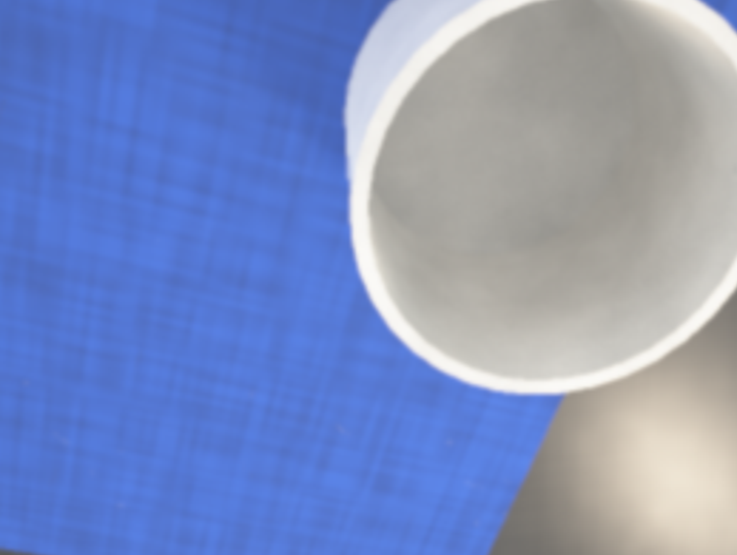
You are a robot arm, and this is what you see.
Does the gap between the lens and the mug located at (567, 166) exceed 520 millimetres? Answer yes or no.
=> no
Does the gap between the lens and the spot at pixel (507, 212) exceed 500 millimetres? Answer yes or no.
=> no
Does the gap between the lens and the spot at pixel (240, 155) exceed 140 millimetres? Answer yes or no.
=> yes
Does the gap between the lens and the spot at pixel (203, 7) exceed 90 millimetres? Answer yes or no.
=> yes
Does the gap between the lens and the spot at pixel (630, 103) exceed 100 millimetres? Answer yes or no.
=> yes
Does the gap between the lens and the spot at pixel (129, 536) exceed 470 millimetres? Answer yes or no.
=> no
